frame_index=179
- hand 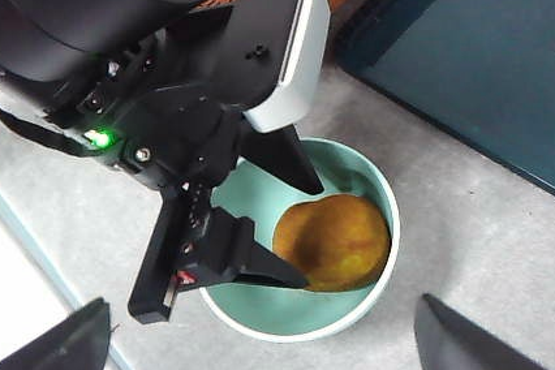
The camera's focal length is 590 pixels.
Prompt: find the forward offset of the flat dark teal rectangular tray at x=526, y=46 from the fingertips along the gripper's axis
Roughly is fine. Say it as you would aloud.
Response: Twenty-eight centimetres

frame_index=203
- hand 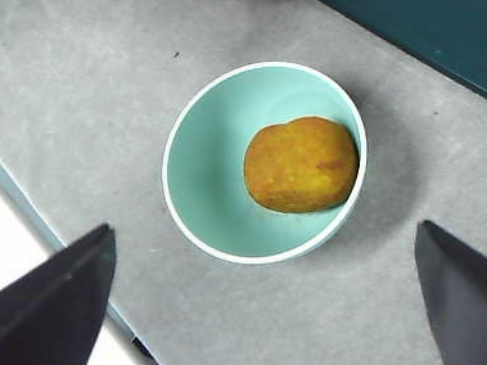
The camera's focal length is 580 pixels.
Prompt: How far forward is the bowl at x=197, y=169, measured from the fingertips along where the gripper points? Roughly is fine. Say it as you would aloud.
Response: Twenty-one centimetres

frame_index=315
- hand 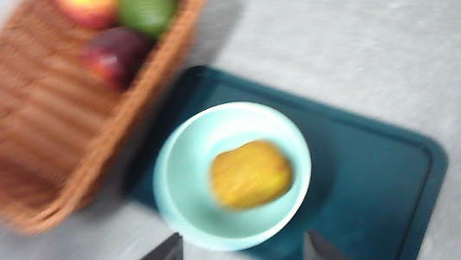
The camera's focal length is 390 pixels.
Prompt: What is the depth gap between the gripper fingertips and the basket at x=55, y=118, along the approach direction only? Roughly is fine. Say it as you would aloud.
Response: Twenty-nine centimetres

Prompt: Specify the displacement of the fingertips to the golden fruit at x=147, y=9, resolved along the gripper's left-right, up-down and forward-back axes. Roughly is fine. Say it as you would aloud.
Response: Left by nine centimetres, up by seven centimetres and forward by twenty-nine centimetres

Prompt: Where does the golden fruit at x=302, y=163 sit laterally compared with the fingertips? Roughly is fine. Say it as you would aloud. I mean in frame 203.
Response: Right by two centimetres

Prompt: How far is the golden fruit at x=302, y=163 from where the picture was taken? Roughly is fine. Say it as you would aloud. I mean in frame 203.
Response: Thirty-two centimetres

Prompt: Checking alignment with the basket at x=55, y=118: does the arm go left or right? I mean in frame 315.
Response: Left

